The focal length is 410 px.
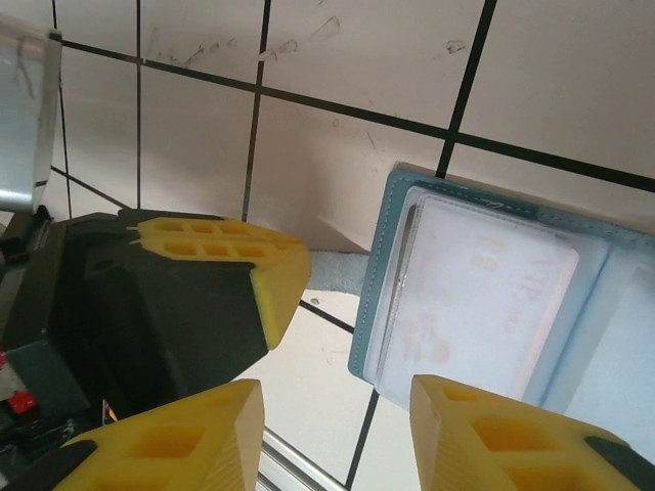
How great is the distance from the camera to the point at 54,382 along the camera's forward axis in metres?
0.092

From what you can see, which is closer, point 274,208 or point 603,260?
point 603,260

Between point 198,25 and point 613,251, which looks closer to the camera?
point 613,251

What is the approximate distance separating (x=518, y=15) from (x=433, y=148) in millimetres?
50

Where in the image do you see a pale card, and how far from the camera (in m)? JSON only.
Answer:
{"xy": [481, 297], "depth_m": 0.148}

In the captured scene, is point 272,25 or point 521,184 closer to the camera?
point 521,184

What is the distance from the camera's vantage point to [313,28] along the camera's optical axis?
6.83 inches

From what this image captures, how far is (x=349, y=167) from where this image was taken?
180mm

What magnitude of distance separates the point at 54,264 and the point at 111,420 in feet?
0.168

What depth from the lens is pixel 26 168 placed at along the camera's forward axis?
0.093 m

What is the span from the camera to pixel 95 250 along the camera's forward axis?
0.415 ft

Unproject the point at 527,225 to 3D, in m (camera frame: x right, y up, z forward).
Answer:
(0.067, 0.008, 0.134)

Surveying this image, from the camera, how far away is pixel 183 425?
7.0 centimetres

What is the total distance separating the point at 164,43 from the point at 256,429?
0.737 feet

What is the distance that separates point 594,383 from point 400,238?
8.3cm

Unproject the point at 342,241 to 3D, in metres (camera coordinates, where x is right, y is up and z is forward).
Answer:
(0.007, 0.004, 0.192)

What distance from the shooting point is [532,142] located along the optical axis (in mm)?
137

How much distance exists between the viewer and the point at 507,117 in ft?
0.458
